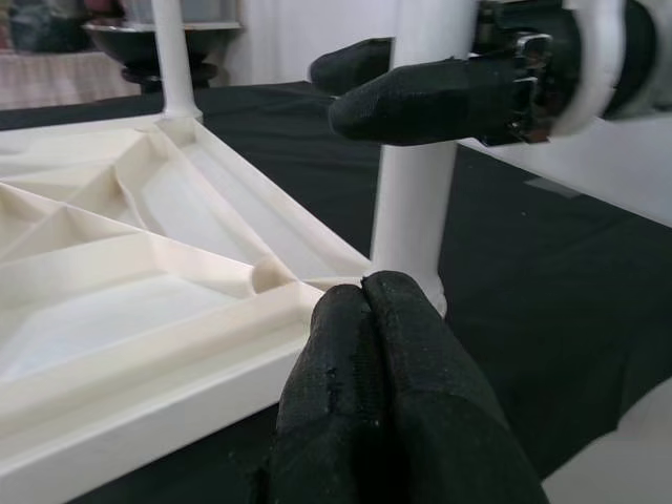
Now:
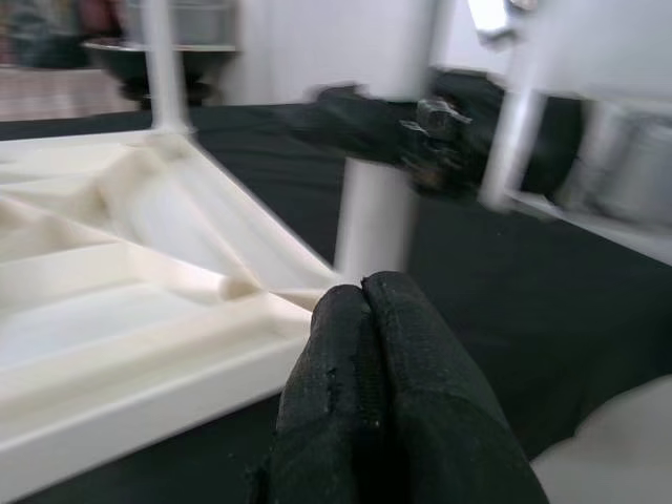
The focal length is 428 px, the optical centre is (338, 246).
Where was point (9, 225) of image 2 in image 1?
[25, 218]
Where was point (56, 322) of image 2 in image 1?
[80, 319]
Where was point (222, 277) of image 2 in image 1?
[249, 267]
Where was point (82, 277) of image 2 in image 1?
[103, 271]
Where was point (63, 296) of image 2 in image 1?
[85, 291]
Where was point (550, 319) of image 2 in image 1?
[587, 302]
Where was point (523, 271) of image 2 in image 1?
[554, 252]
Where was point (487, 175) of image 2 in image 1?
moved
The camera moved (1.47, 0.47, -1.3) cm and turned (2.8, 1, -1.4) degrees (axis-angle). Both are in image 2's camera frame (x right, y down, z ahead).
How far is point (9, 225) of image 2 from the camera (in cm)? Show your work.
Match in image 1: (25, 218)
Lens distortion: small
Corrected for the turn = (25, 218) rotated by (-2.8, -1, 1.4) degrees = (15, 231)
Disparity in x = 15 - 9 = 6 px, too small to triangulate
Depth ~ 34.4 cm
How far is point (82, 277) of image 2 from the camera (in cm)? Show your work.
Match in image 1: (103, 271)
Lens distortion: small
Corrected for the turn = (103, 271) rotated by (-2.8, -1, 1.4) degrees = (91, 286)
Disparity in x = 91 - 82 = 9 px, too small to triangulate
Depth ~ 28.7 cm
